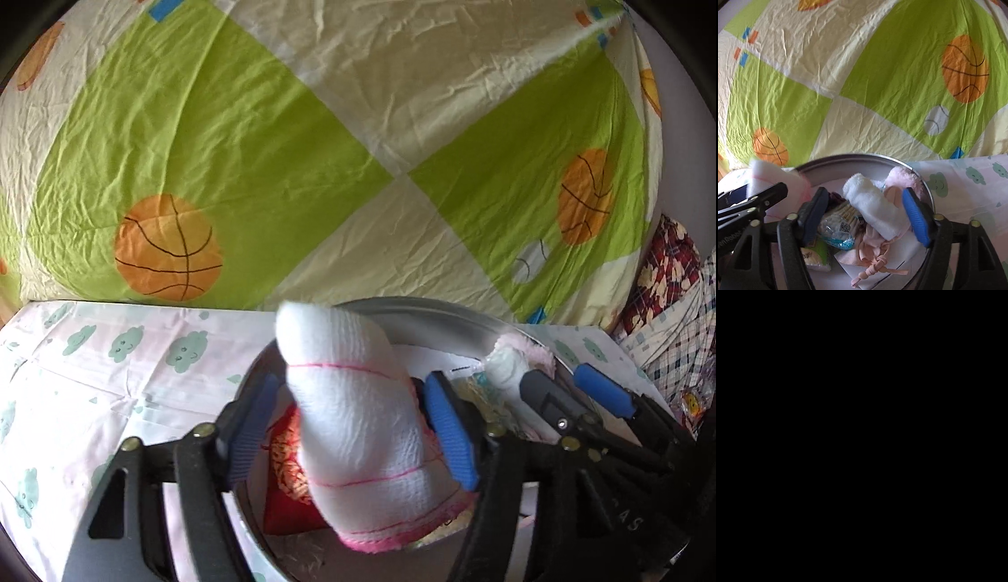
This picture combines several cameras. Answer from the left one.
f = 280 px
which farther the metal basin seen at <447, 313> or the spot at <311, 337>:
the metal basin seen at <447, 313>
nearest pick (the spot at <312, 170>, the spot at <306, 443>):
the spot at <306, 443>
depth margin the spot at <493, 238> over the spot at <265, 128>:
0.111 m
